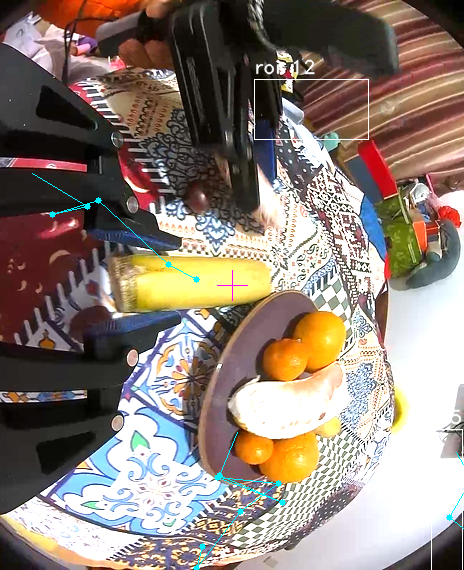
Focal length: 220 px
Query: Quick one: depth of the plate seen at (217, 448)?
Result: 131 millimetres
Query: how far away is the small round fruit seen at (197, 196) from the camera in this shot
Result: 151 millimetres
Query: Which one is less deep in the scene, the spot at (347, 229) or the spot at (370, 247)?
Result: the spot at (347, 229)
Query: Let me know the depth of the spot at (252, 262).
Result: 155 millimetres
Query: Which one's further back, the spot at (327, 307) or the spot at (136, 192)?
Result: the spot at (327, 307)
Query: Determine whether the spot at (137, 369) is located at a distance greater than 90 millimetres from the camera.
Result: yes
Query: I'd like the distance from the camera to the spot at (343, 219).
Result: 312 millimetres
